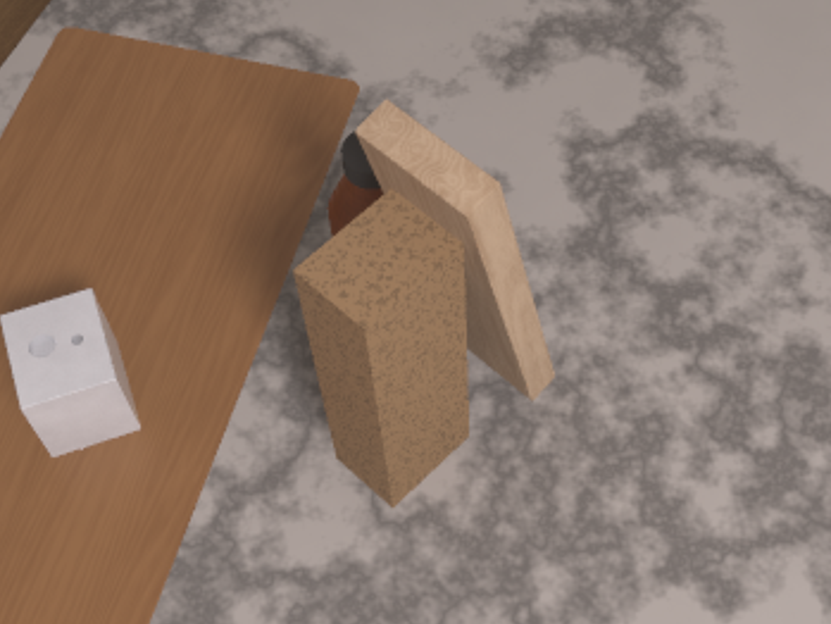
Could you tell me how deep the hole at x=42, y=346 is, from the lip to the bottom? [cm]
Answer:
0.6
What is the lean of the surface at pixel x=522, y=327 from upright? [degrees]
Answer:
1
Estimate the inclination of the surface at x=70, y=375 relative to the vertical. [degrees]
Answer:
90
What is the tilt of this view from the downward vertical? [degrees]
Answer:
33
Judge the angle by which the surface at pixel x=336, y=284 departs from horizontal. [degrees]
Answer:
1
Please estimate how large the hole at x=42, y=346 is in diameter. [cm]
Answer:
1.5
